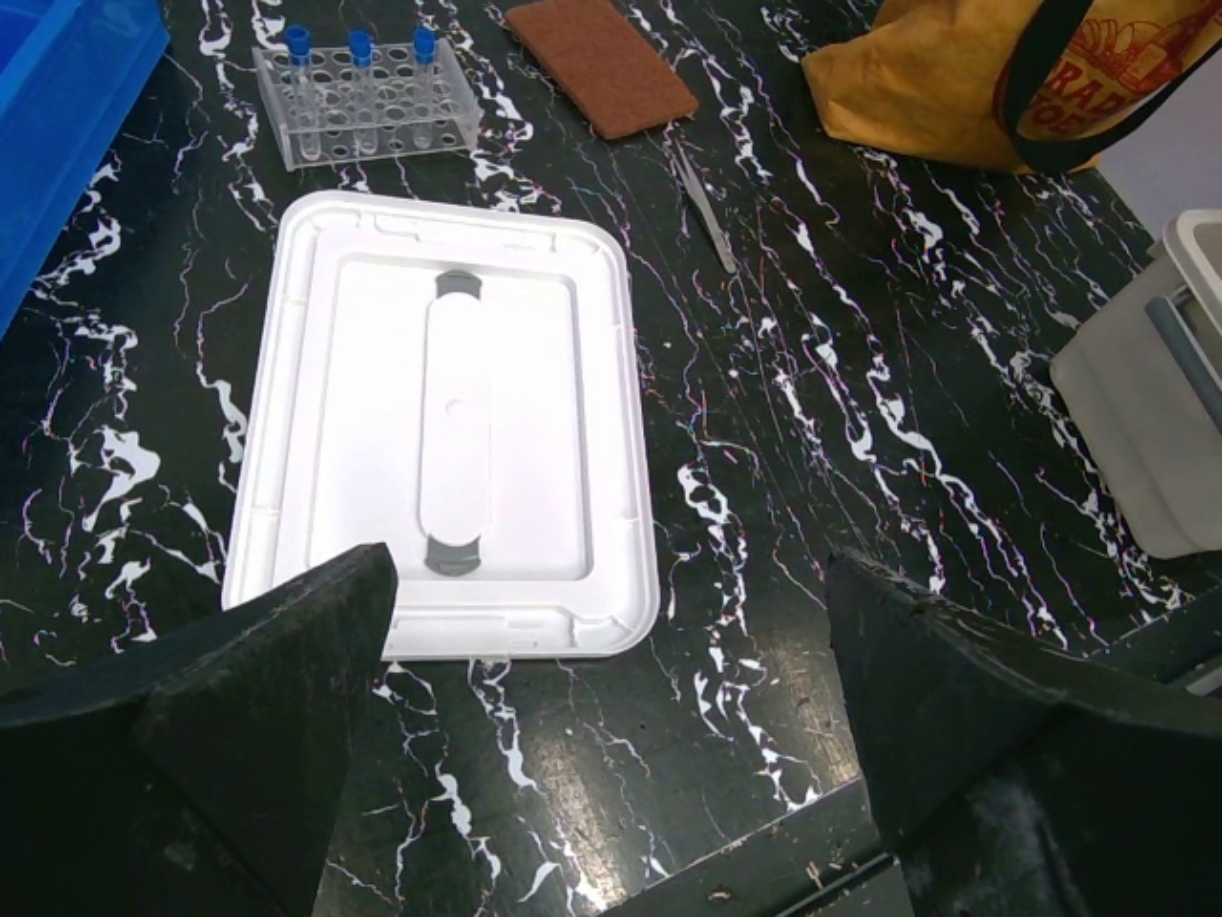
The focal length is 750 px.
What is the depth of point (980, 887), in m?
0.09
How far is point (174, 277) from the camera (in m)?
0.44
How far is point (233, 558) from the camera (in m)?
0.36
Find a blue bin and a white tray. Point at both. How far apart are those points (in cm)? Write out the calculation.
Blue bin: at (79, 58), depth ≈ 42.0 cm
White tray: at (455, 428), depth ≈ 43.3 cm
Difference in the image plane ≈ 29.9 cm
Depth difference = 43.3 − 42.0 = 1.3 cm
Total distance = √(difference in the image plane² + depth difference²) = √(29.9² + 1.3²) = 29.9 cm
